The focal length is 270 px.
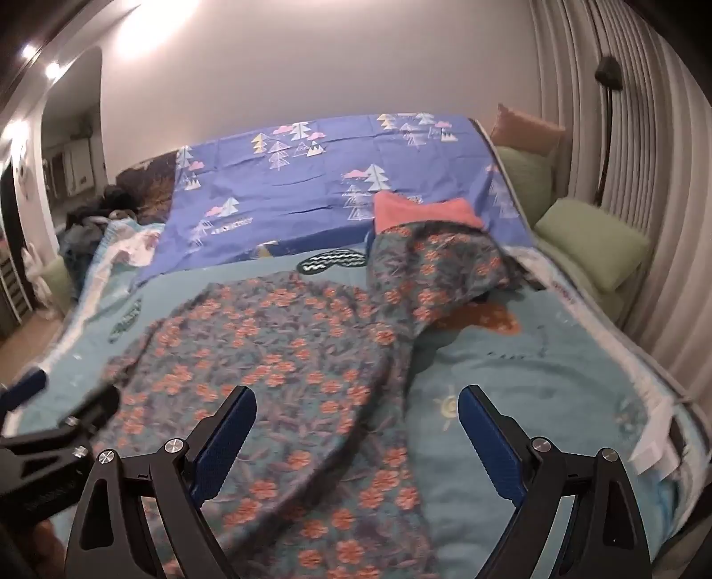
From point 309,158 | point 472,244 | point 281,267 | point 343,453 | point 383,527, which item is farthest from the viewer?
point 309,158

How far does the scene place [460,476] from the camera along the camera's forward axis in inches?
7.08

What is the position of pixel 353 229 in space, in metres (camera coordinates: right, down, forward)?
(-0.015, -0.248, 0.791)

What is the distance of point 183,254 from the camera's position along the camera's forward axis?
2.838ft

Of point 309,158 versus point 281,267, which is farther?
point 309,158

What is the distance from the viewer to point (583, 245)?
704 mm

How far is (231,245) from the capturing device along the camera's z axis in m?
0.809

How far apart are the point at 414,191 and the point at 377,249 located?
702 mm

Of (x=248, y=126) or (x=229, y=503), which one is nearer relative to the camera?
(x=229, y=503)

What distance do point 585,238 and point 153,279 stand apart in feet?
4.886

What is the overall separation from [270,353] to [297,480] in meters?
0.179

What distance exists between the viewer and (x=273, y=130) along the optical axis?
1057mm

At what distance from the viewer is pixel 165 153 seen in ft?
3.382

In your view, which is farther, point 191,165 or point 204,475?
point 191,165

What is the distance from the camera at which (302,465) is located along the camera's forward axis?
0.198 metres

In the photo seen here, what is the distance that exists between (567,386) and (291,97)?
1.484 meters

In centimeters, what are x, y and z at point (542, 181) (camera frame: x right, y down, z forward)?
(88.9, -63.7, 99.9)

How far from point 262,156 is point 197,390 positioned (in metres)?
1.118

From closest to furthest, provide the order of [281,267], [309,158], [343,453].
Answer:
[343,453] < [281,267] < [309,158]

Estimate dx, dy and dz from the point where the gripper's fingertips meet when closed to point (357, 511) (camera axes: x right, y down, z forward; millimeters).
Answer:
(-3, 111, 37)

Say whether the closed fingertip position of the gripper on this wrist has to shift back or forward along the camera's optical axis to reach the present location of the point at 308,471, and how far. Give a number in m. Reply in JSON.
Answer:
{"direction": "forward", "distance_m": 0.048}

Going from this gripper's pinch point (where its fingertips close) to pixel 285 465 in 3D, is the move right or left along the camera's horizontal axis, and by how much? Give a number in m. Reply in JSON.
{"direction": "left", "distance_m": 0.062}

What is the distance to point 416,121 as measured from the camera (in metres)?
1.020

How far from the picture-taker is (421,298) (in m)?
0.303

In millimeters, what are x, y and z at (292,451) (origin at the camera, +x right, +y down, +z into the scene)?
(-57, 119, 211)

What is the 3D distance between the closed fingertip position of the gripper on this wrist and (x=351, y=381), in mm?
139

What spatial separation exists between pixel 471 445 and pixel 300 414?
0.517 feet
